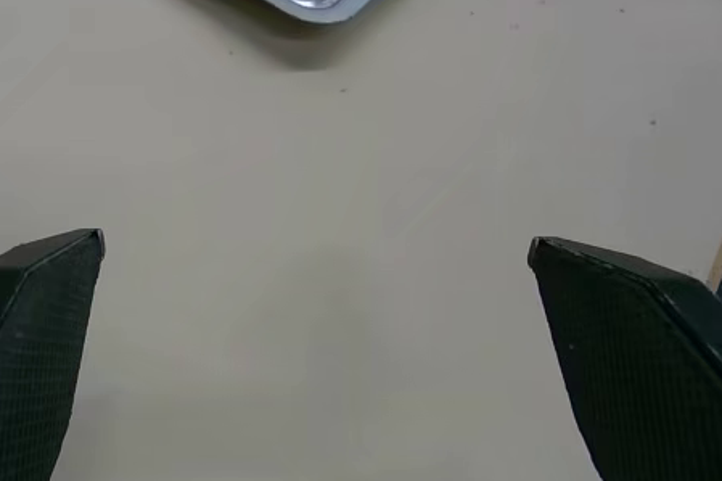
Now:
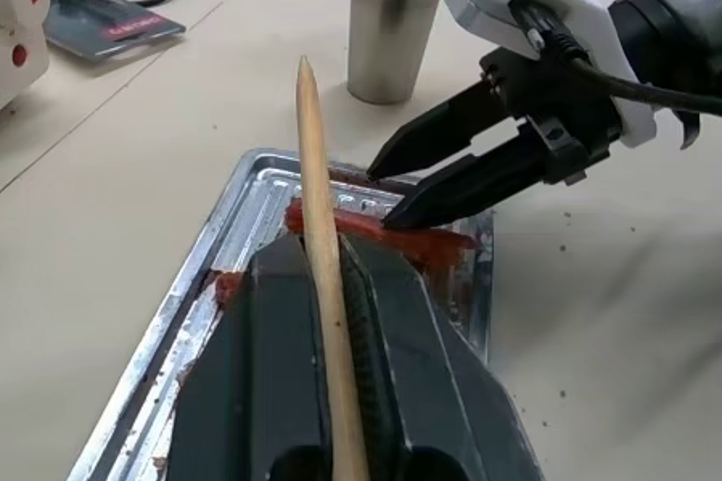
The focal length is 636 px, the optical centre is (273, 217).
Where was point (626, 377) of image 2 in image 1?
[614, 30]
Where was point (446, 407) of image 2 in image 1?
on the gripper
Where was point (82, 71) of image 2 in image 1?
out of view
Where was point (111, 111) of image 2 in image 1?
out of view
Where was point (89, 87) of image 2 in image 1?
out of view
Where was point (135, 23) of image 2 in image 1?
out of view
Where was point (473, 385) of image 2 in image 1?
on the gripper
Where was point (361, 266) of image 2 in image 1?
on the gripper
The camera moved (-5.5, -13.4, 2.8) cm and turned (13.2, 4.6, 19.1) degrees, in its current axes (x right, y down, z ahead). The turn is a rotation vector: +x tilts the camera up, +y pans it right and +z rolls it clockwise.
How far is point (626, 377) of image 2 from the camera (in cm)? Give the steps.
Same point in image 1: (614, 30)
Lens distortion: small
Corrected for the turn = (614, 30) rotated by (-13.2, -4.6, -19.1) degrees = (486, 100)
Shift in y = 100 − 377 = -277 px
Pixels from centre = 100 − 217 = -117 px
Depth = (focal length × move down − pixels from centre × move ahead) ÷ shift = (636 × (-13.4) − (-117) × 2.8) ÷ (-277) = (-8522.4 − (-327.6)) ÷ (-277) = -8194.8 ÷ (-277) = 29.6 cm
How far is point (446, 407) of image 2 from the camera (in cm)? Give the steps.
Same point in image 1: it moves with the camera, so can't triangulate
Depth by eye ≈ 6.2 cm
